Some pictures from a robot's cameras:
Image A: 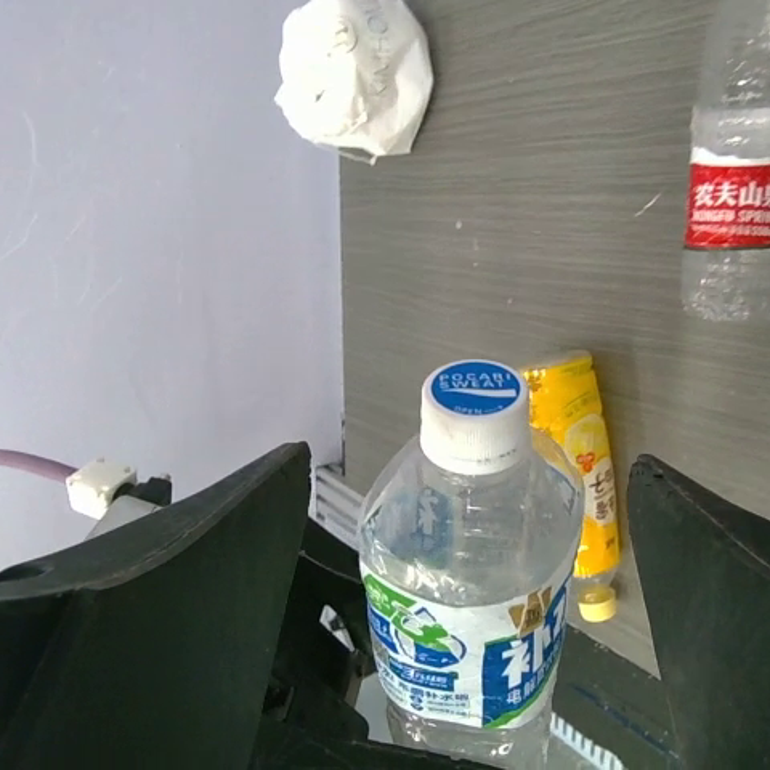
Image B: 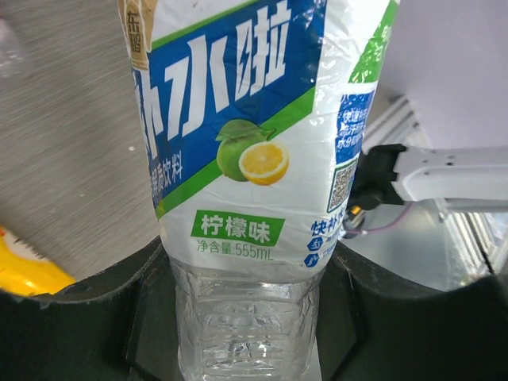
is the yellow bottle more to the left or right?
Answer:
left
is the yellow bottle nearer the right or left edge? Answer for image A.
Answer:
right
